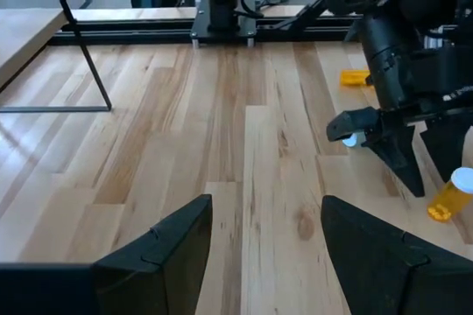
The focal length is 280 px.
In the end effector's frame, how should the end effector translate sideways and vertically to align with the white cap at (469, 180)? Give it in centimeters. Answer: right 19.2 centimeters / down 5.0 centimeters
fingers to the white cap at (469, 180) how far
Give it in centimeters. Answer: 24.2 centimeters
